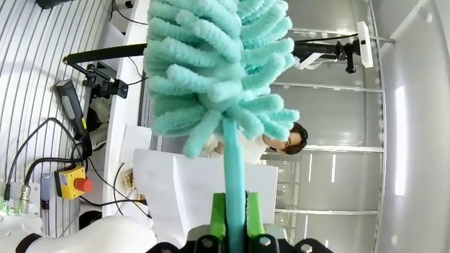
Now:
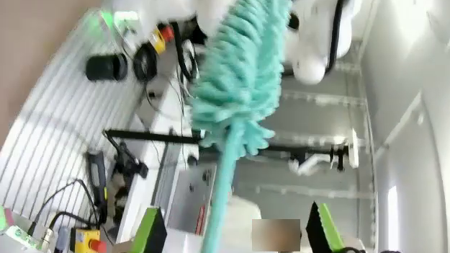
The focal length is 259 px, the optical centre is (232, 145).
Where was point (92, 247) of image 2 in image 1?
[78, 187]
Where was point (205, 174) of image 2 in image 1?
hidden
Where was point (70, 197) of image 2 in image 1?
[46, 138]
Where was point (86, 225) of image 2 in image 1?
[69, 163]
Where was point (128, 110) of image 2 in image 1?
[97, 27]
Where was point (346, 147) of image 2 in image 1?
[356, 43]
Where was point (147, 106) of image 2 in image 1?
[118, 17]
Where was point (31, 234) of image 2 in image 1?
[8, 198]
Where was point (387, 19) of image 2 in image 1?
out of view
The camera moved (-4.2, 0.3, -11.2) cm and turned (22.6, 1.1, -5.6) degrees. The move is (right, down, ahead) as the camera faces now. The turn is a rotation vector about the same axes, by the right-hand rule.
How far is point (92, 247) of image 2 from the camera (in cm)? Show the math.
Same point in image 1: (78, 187)
Lens distortion: too large to triangulate
Estimated depth: about 62.7 cm
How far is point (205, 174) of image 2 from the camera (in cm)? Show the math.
Same point in image 1: hidden, so can't triangulate
Estimated depth: about 115.8 cm
